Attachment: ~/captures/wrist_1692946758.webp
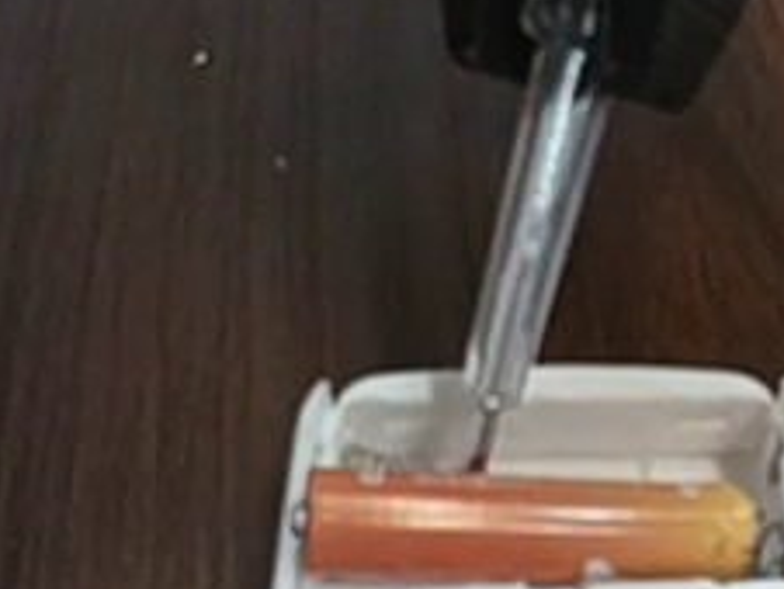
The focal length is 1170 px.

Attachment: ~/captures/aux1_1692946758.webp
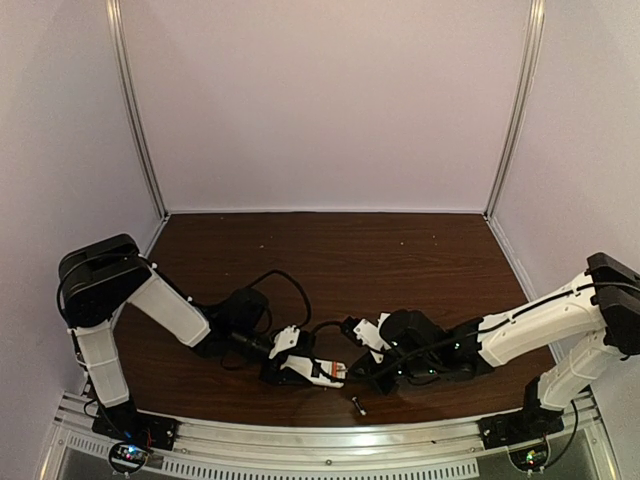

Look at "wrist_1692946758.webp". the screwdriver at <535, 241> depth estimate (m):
0.111
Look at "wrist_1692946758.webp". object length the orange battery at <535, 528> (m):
0.043
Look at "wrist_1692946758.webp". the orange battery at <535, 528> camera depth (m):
0.107
